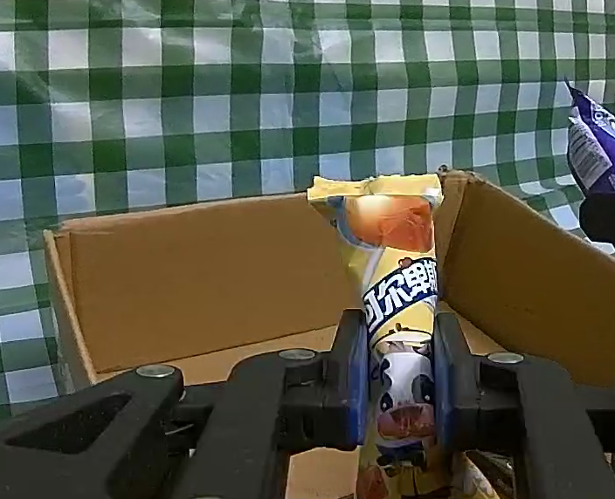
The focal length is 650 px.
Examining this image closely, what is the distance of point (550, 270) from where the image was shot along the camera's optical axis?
388mm

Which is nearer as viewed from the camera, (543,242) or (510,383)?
(510,383)

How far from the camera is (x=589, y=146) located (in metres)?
0.238

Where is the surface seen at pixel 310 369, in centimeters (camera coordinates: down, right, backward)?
(2.0, 0.0, -10.6)

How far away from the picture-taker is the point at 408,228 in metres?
0.156

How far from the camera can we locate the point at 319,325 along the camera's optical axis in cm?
44.4

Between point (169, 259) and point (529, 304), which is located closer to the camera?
point (169, 259)

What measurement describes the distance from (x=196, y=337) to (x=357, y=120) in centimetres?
30.2

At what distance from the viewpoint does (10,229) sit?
490 mm

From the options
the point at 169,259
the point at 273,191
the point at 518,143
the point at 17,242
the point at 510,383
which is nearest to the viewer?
the point at 510,383

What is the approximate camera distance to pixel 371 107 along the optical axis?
2.007 feet

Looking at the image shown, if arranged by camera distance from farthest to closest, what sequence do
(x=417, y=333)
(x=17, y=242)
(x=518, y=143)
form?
(x=518, y=143) > (x=17, y=242) > (x=417, y=333)

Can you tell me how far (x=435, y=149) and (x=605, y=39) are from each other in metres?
0.298

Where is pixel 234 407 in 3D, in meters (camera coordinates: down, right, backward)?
(0.022, -0.010, -0.087)

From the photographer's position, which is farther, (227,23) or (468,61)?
(468,61)

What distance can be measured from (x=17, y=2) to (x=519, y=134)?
543 millimetres

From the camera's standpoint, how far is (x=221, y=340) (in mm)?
409

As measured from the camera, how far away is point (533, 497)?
0.065m

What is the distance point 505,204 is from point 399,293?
0.971 feet

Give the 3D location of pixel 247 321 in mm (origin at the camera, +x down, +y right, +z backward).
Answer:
(46, -38, -410)

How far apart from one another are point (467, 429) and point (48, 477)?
6.1cm

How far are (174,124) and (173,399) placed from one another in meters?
0.470

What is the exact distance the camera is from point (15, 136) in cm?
47.7
